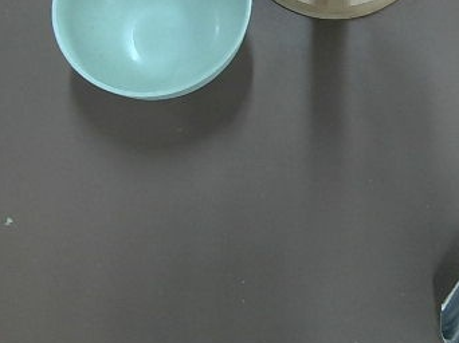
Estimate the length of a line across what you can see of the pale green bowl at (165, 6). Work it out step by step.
True span ≈ 13.3 cm
Opposite edges: (53, 6), (250, 6)
Apparent span = 250 - 53 = 197 px
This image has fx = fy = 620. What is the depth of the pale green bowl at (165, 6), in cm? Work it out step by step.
Depth = focal length * true span / apparent span = 620 * 13.3 / 197 = 41.9 cm
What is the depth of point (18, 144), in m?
0.45
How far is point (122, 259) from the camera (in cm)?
42.4
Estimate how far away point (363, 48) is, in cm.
45.6
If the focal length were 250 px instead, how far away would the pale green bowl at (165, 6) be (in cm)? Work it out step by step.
Depth = focal length * true span / apparent span = 250 * 13.3 / 197 = 16.9 cm
